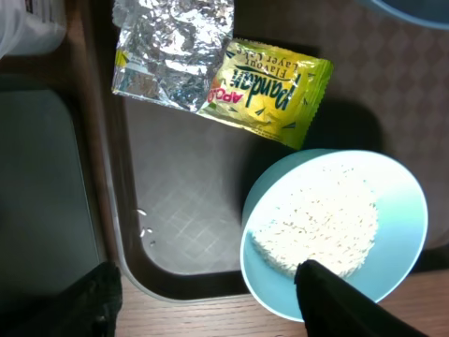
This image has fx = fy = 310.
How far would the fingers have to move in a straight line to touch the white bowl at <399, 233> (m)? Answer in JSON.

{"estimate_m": 0.169}

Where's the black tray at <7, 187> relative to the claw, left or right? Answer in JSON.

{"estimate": "left"}

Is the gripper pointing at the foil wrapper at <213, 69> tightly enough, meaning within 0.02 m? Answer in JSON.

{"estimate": false}

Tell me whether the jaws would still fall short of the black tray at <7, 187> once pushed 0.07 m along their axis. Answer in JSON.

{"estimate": true}

